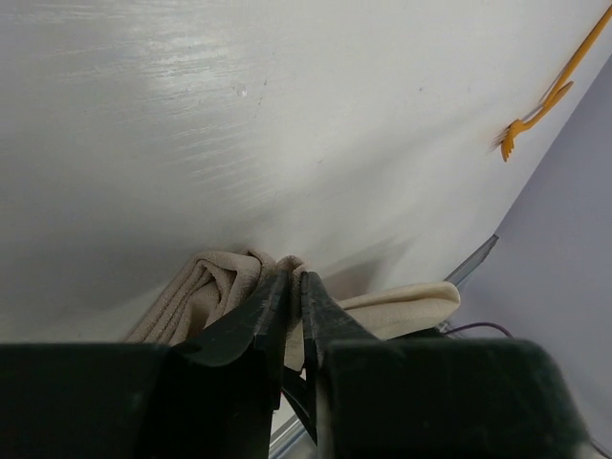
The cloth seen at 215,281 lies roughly 0.03 m from the fingertips.
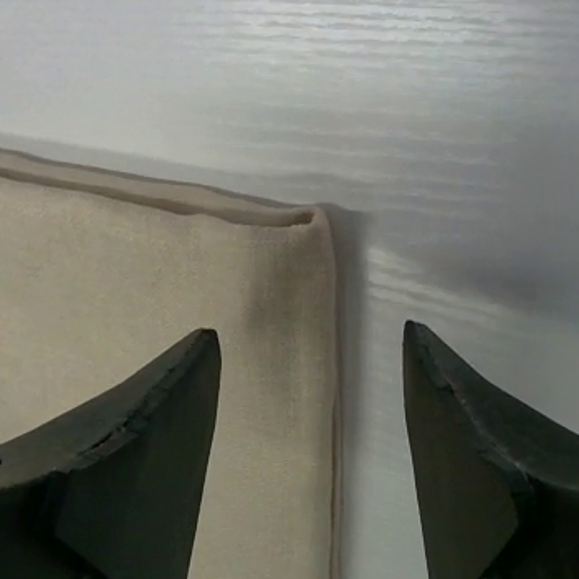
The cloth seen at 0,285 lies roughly 0.16 m from the fingertips.
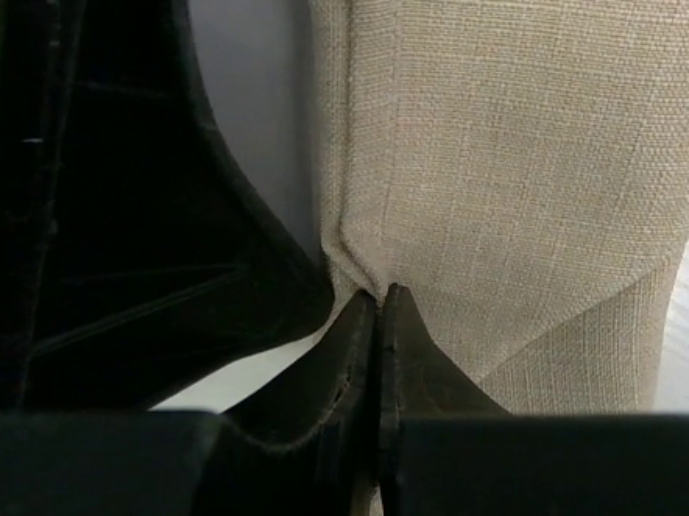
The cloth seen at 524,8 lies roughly 0.07 m from the fingertips.
